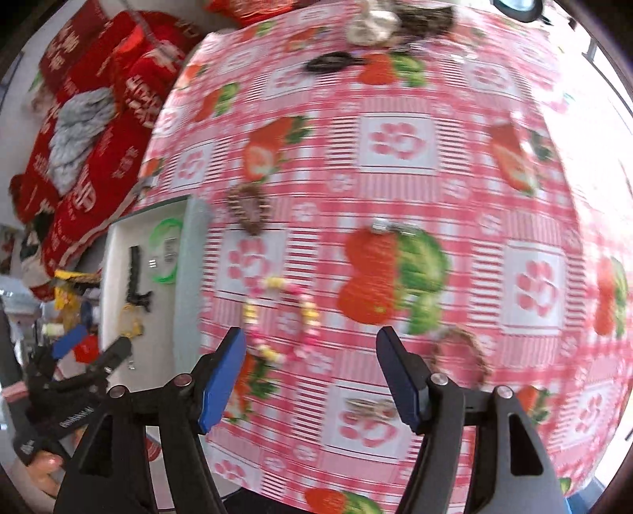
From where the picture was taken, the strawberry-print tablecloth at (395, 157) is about 18.5 cm away.
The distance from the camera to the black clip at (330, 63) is 21.7 cm.
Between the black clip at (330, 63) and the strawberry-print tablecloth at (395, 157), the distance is 16.5 cm.
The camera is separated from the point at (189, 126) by 30.1 cm.
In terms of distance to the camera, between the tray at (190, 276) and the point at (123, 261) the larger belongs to the point at (123, 261).
